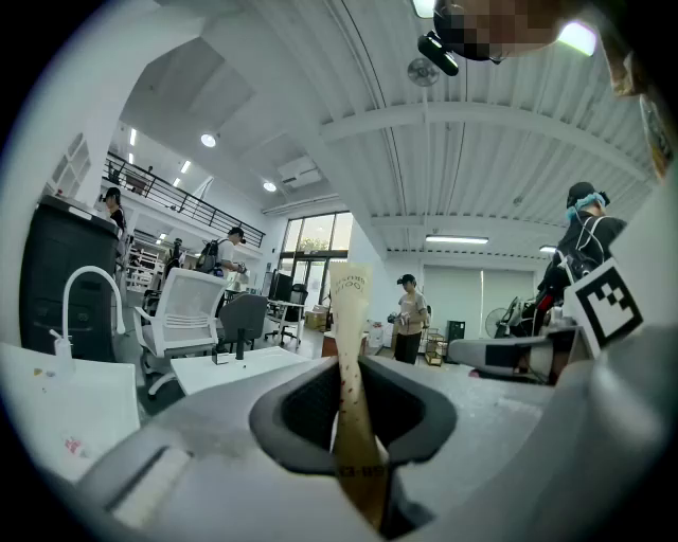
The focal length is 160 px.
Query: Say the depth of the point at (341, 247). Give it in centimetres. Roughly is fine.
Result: about 546 centimetres
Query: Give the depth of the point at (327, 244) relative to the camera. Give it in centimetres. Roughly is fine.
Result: about 571 centimetres
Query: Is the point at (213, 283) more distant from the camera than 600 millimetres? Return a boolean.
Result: true
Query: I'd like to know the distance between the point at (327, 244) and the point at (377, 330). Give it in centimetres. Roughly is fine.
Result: about 346 centimetres
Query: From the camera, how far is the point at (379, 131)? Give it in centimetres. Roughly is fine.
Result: about 123 centimetres
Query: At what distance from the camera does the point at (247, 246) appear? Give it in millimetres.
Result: about 5717 millimetres
